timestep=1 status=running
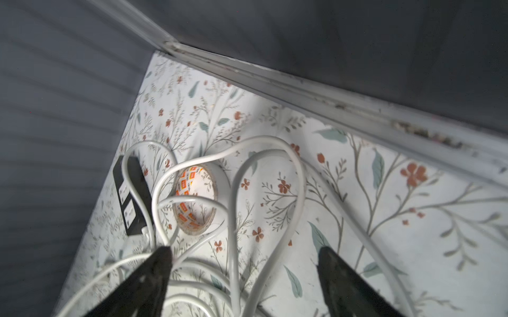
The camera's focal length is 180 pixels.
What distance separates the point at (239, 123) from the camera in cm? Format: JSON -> {"result_cm": 24.0}
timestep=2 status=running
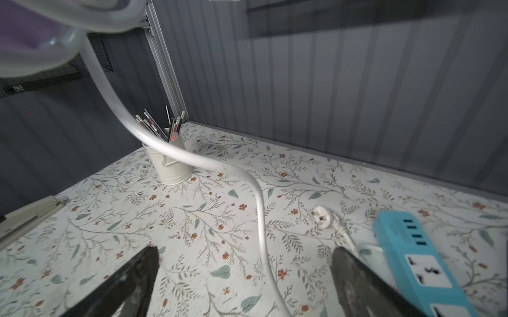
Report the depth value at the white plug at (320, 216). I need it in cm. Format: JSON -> {"result_cm": 31.9}
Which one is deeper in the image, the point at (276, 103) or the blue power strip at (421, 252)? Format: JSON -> {"result": "point at (276, 103)"}
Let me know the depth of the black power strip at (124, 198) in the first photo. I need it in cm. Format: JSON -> {"result_cm": 33.4}
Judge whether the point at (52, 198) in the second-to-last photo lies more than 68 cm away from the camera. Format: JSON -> {"result": false}
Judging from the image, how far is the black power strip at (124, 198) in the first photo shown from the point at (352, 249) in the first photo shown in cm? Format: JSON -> {"result_cm": 36.9}
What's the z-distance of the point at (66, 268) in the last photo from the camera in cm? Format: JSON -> {"result_cm": 32.9}
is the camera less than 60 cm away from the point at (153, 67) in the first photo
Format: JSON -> {"result": true}
